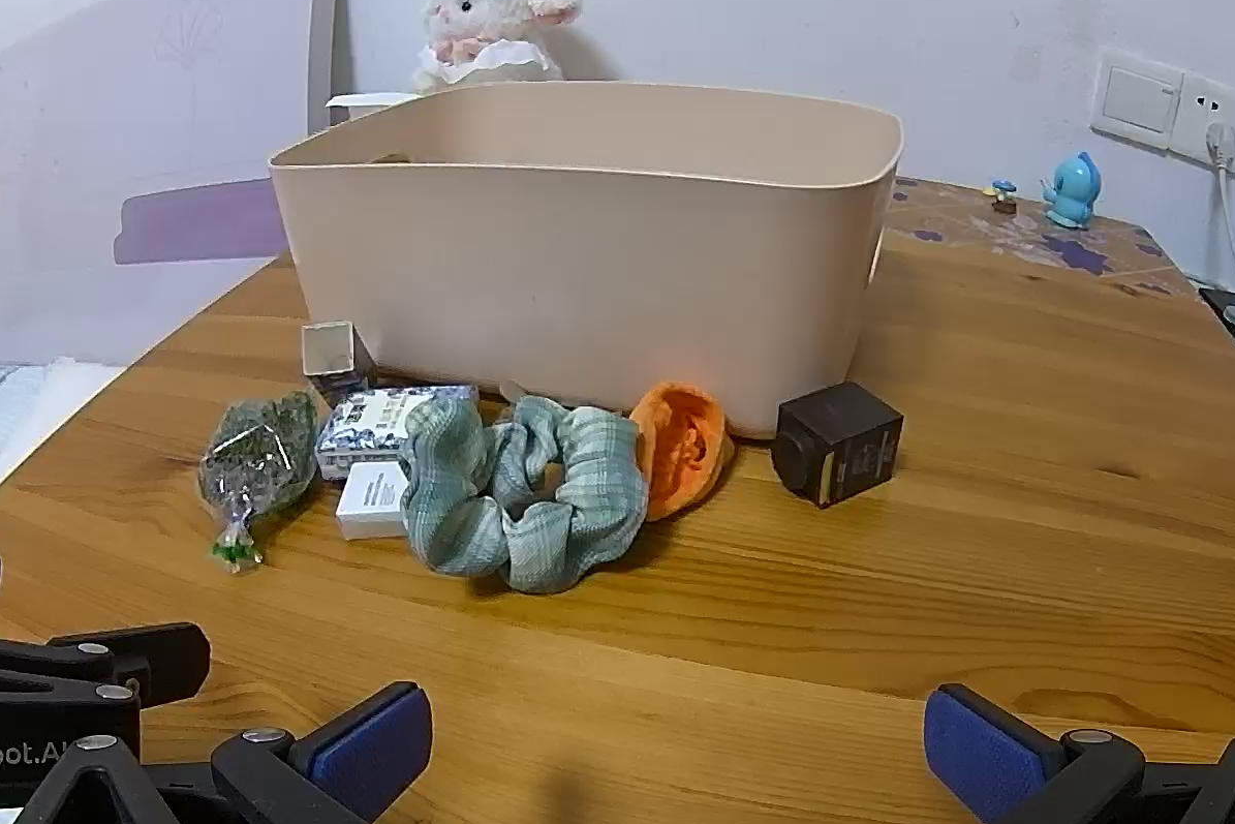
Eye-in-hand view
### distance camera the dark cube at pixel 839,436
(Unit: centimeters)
28.3 cm

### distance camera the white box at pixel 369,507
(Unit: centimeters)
27.1 cm

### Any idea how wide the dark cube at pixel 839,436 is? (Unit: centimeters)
5.4 cm

